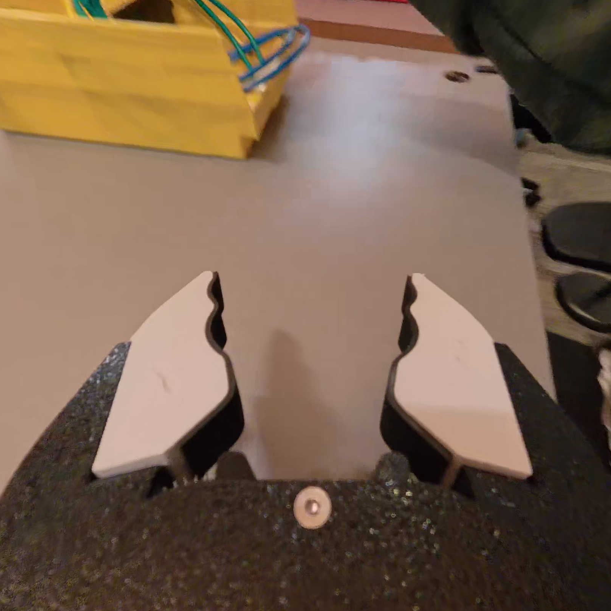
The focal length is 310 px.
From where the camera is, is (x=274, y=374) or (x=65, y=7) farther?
(x=65, y=7)

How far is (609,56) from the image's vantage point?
0.185 metres

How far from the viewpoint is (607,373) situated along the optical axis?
228 mm

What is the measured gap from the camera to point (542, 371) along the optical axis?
0.185m

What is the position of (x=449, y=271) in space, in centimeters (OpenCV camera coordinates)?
(10.9, -2.6, 22.6)

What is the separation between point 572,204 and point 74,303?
432mm

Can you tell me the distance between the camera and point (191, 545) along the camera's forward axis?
46 millimetres

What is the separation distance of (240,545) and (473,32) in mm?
334

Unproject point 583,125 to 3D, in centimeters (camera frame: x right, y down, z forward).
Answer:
(21.3, -13.8, 22.3)

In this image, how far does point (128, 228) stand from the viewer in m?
0.253

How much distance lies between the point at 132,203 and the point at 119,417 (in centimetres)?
25.4

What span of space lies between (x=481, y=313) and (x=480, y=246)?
0.213ft

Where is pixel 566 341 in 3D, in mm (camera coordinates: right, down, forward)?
(228, 31, 261)

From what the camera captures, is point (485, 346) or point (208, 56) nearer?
point (485, 346)

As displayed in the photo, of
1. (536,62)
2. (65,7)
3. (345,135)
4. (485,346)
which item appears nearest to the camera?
(485,346)

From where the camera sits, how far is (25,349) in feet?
0.650

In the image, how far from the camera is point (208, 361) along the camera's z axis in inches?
3.23

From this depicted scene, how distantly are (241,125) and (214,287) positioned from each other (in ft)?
0.709

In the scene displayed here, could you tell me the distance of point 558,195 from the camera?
1.352 metres

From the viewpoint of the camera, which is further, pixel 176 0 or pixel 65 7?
pixel 65 7

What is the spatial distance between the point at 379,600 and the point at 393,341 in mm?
165

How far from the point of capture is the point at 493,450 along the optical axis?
61 mm

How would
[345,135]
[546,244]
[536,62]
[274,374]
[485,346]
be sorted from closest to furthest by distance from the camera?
[485,346] < [274,374] < [536,62] < [546,244] < [345,135]
